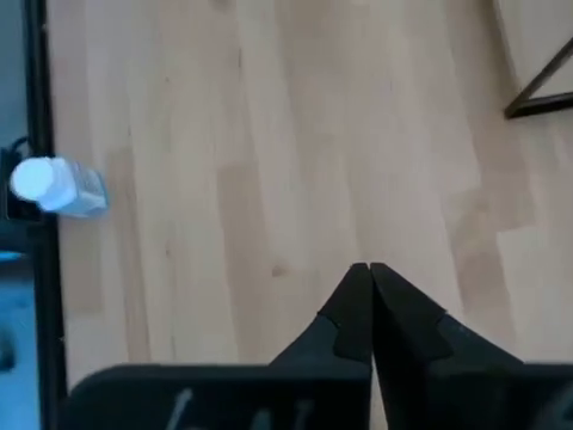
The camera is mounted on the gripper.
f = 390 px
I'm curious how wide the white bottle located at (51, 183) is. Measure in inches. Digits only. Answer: 2.1
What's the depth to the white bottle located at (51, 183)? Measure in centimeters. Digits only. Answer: 35.7
